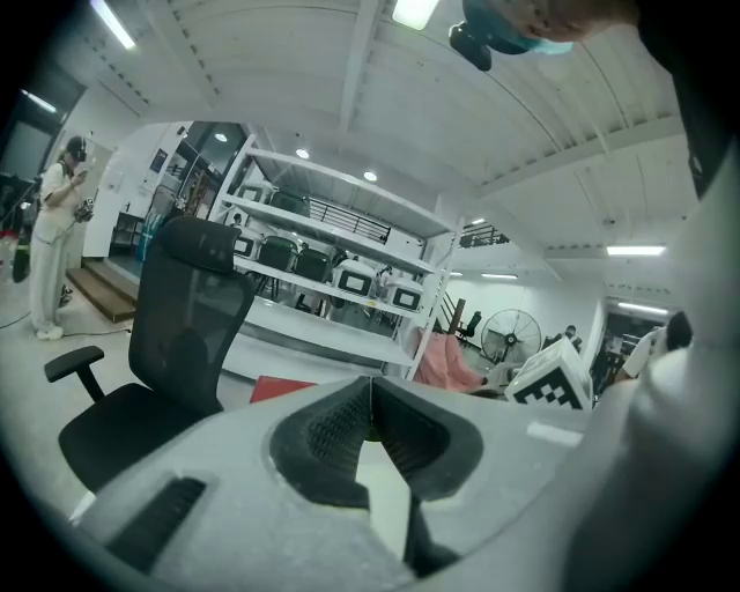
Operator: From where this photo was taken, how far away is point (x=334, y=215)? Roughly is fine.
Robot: Estimated at 6.84m.
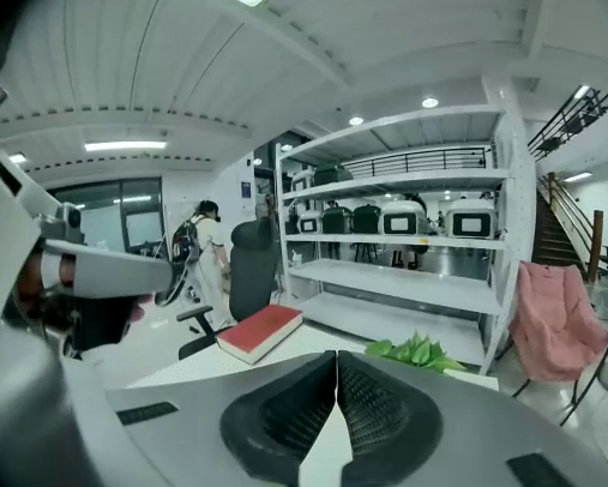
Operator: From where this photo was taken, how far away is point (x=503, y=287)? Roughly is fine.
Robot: Estimated at 0.83m.
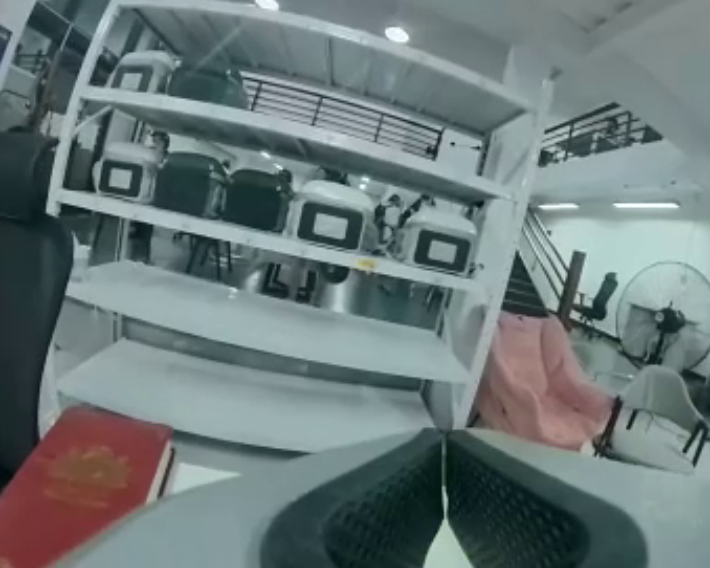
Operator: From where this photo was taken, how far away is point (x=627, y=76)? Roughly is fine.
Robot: Estimated at 1.53m.
